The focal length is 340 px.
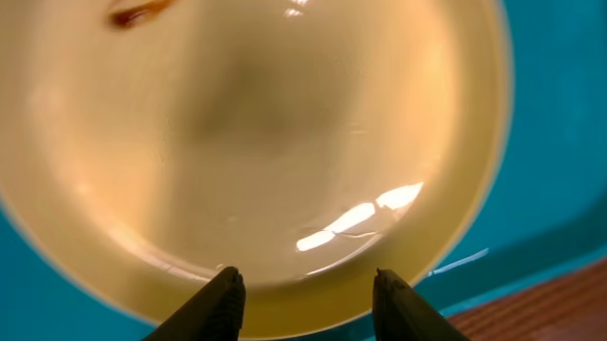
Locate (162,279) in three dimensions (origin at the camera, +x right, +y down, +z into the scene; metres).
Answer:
(-0.065, 0.050, 0.156)

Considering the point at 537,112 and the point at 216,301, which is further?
the point at 537,112

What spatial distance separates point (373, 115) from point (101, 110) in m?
0.107

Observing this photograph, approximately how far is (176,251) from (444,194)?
0.122 meters

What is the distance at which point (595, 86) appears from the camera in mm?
137

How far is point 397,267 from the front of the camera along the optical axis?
6.21 inches

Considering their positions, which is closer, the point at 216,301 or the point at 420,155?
the point at 216,301

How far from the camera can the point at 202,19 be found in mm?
121

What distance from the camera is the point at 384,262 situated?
6.13 inches

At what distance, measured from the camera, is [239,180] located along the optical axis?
14.2 cm

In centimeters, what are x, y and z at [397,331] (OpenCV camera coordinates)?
(2.0, 3.5, 7.2)

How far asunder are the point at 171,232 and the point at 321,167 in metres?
0.072

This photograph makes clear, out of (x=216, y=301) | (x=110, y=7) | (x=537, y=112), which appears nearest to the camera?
(x=216, y=301)

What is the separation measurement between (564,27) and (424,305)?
5.03 inches

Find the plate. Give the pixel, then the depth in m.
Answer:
(246,134), 0.136 m

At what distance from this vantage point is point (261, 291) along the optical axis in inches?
6.19

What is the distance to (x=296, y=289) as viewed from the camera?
0.519 feet

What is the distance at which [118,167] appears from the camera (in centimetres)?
13.9
